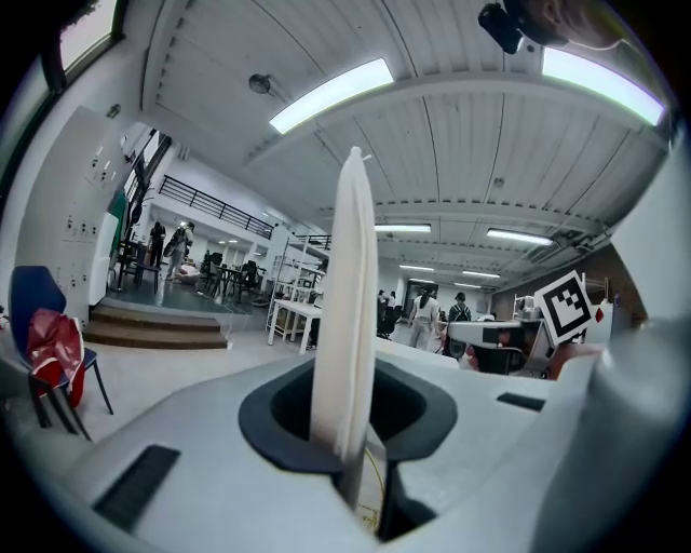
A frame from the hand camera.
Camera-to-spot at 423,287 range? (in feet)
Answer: 17.4
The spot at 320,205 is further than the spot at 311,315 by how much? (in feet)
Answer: 4.4
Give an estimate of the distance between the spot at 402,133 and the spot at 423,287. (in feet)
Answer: 16.0
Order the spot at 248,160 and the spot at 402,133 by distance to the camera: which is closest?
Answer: spot at 402,133
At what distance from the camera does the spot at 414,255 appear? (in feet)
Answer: 16.1
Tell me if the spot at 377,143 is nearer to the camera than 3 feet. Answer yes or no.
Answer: no
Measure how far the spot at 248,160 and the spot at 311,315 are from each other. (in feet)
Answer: 8.5
